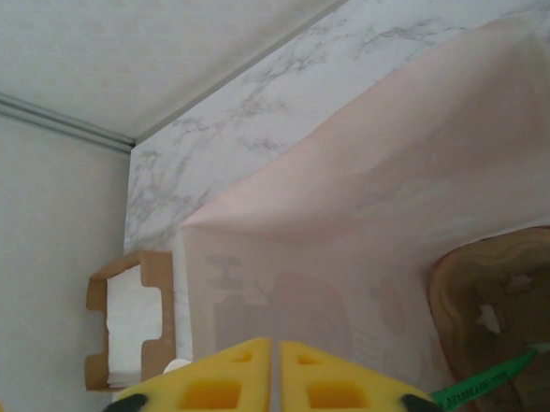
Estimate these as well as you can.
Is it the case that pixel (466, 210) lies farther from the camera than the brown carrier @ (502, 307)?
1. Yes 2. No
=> 2
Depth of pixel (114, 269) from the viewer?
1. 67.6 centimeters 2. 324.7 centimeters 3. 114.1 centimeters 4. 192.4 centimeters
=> 1
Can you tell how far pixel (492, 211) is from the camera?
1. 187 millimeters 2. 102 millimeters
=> 1
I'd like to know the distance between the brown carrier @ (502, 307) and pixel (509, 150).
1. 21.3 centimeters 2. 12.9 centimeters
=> 1
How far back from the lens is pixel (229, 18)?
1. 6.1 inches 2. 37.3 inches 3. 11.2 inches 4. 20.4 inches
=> 4
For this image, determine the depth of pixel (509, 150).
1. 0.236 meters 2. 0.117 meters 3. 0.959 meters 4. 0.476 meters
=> 2
